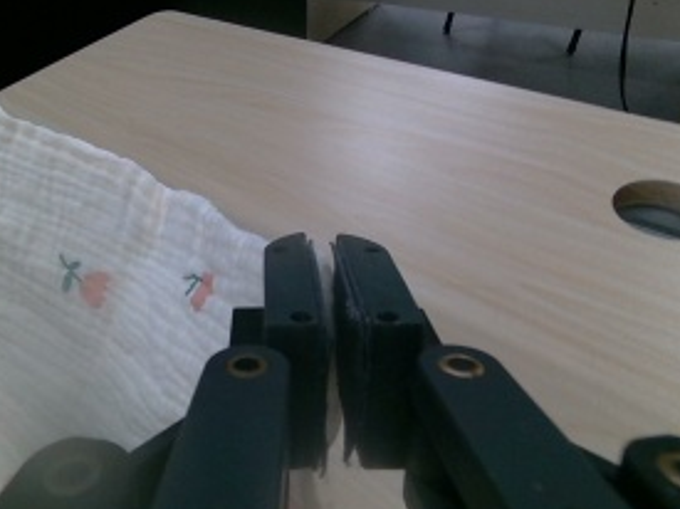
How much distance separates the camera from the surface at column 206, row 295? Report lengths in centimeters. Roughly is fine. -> 16 centimeters or so.
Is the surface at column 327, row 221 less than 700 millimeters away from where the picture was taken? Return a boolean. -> true
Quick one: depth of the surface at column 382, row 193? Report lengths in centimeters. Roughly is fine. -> Approximately 34 centimeters.
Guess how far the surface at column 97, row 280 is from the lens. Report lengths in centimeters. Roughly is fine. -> Estimated at 19 centimeters.
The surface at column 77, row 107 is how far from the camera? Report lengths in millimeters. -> About 459 millimeters from the camera.
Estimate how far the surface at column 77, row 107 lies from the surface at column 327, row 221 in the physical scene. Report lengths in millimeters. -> It comes to 289 millimeters.
